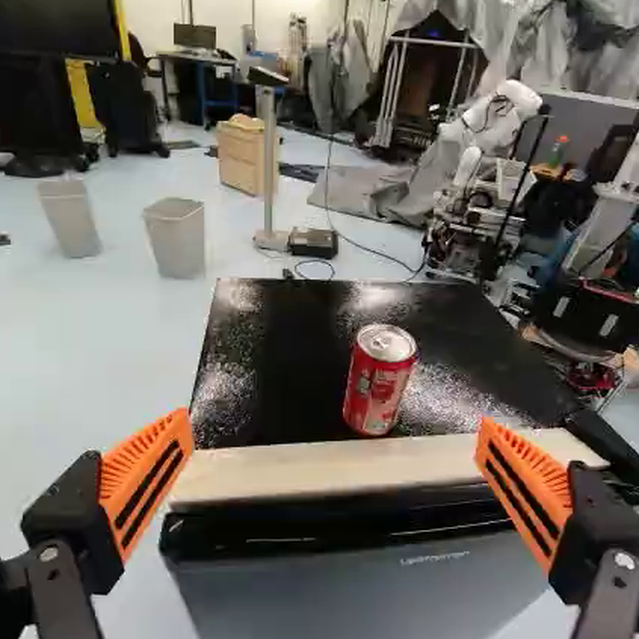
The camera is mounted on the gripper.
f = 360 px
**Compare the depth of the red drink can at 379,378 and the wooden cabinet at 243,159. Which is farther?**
wooden cabinet

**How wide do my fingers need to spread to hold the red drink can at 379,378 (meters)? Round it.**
0.06

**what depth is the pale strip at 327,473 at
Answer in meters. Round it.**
0.34

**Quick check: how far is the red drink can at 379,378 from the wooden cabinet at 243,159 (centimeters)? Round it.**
353

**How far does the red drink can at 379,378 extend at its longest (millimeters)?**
117

